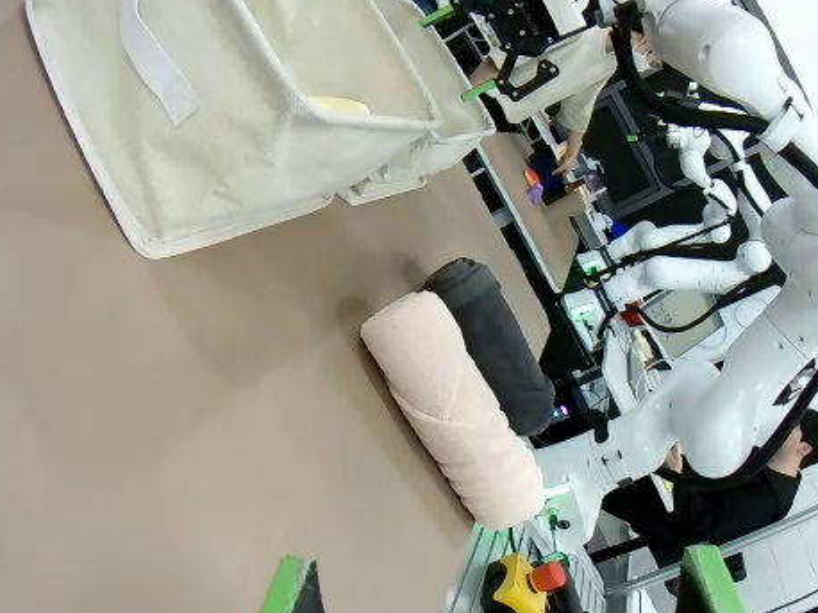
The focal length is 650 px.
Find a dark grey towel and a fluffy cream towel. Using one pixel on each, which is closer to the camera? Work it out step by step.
Dark grey towel: at (463, 281), depth ~ 65.8 cm
Fluffy cream towel: at (443, 395), depth ~ 51.9 cm
Depths: 51.9 < 65.8
Closer: fluffy cream towel
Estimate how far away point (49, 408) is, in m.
0.242
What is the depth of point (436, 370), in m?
0.517
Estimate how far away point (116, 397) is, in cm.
28.2
